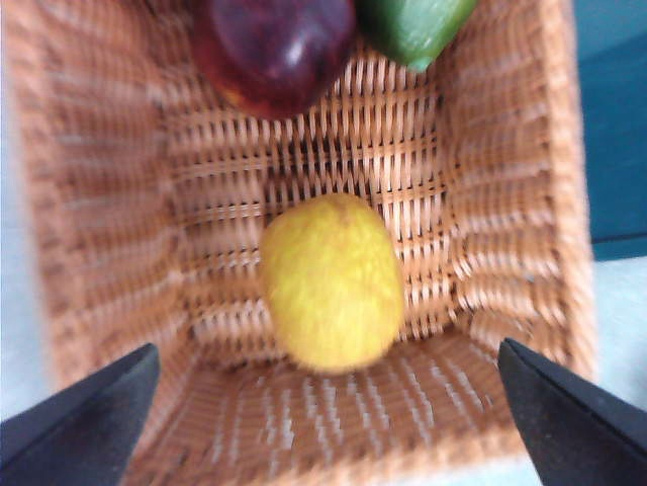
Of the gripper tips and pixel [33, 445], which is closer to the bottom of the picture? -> pixel [33, 445]
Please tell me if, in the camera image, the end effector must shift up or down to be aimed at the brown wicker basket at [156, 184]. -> up
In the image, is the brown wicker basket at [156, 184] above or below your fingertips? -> above
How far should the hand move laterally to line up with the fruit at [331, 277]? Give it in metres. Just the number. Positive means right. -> -0.001
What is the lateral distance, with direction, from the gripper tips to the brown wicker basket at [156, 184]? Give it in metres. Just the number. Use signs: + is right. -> -0.078
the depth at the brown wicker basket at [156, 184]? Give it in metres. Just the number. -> 0.203
